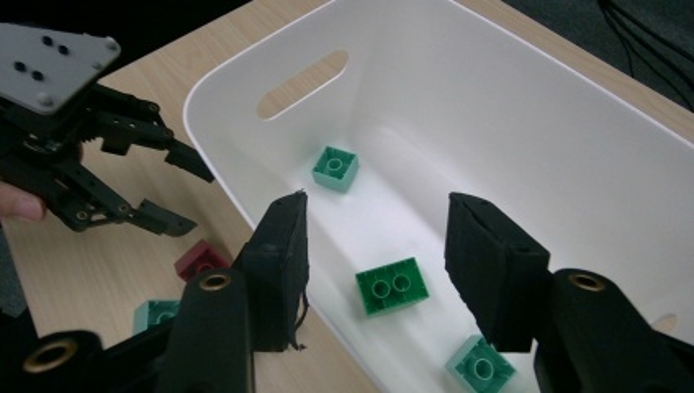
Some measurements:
Q1. What distance is the green brick at (336,167) from the camera at?
A1. About 32.7 centimetres

Q2. how wide is the green brick at (336,167), more than 7 centimetres? Return a boolean.
A2. False

Q3. What's the spatial distance between the green brick at (336,167) and the teal block at (478,365)?
A3. About 19.4 centimetres

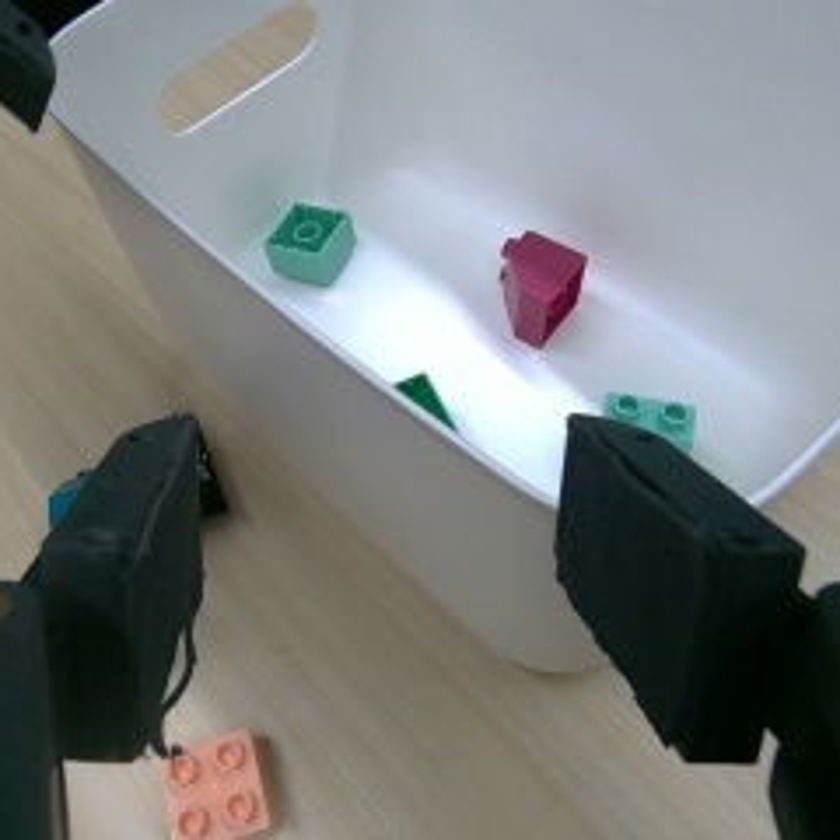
Q4. What distance is the small teal brick at (313,239) from the camera at?
A4. About 36.2 centimetres

Q5. how wide is the small teal brick at (313,239), more than 2.5 centimetres? Return a boolean.
A5. True

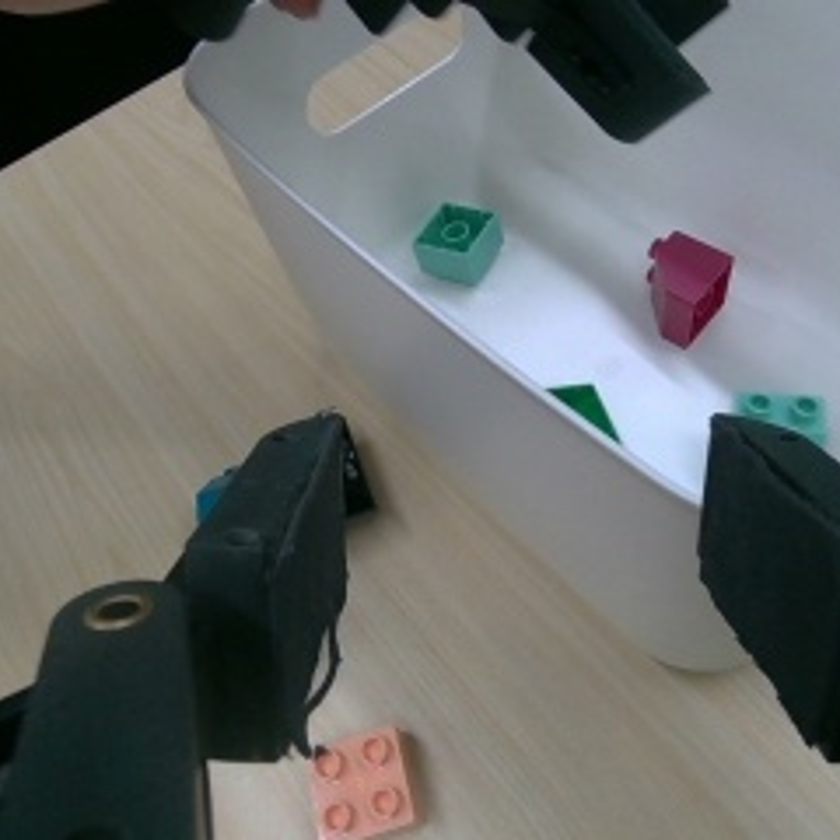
Q6. What distance is the small teal brick at (456,246) from the camera at?
A6. About 36.7 centimetres

